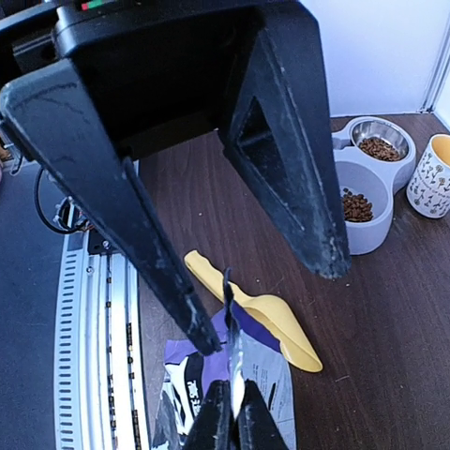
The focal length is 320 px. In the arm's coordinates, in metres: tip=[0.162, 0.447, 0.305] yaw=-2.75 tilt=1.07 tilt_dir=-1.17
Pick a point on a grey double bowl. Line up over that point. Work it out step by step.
Grey double bowl: pixel (374, 235)
Going straight down, the gripper lands at: (238, 421)
Error right in the image ≈ 0.202 m
Error up in the image ≈ 0.229 m
Image right, in the arm's axes = (cos(yaw), sin(yaw)) = (cos(-2.75), sin(-2.75)) = (-0.924, -0.382)
Image up, in the arm's axes = (-sin(yaw), cos(yaw)) = (0.382, -0.924)
Move = error right × image right + error up × image up = 0.202 × (-0.924, -0.382) + 0.229 × (0.382, -0.924) = (-0.099, -0.289) m
Target = tip + move = (0.162, 0.447) + (-0.099, -0.289) = (0.063, 0.158) m
Length of the move = √((-0.099)² + (-0.289)²) = 0.305 m
Lined up before the move (within 0.02 m)? 0.305 ≥ 0.02, so no
